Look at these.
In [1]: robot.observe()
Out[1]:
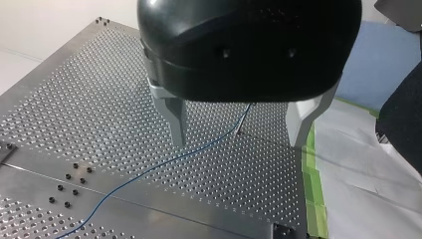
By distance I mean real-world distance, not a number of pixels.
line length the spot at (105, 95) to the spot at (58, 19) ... 112.6 centimetres.
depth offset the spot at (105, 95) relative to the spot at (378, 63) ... -50.7 centimetres.
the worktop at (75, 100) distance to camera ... 79.6 centimetres.
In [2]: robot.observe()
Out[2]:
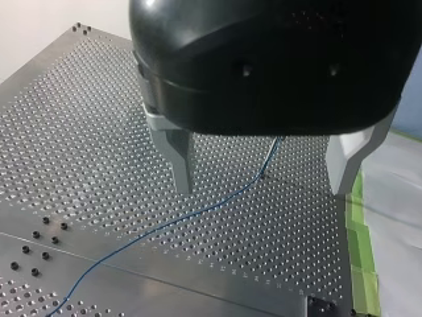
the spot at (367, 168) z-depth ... 99.6 centimetres.
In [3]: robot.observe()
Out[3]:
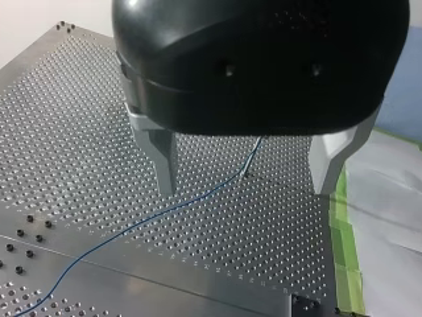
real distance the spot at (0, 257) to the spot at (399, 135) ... 110.2 centimetres.
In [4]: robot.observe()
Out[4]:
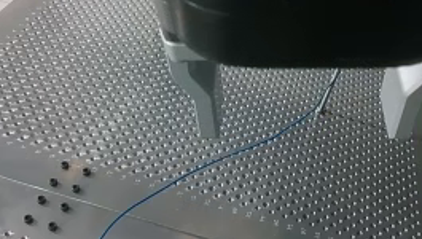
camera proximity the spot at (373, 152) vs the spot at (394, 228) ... The spot at (394, 228).
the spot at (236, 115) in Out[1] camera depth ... 93.7 centimetres.
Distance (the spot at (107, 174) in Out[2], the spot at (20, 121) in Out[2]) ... 21.6 centimetres.
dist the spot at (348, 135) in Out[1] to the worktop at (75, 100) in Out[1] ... 86.5 centimetres.
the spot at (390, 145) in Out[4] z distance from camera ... 82.3 centimetres.
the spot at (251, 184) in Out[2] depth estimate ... 84.5 centimetres.
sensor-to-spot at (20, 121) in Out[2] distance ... 82.5 centimetres.
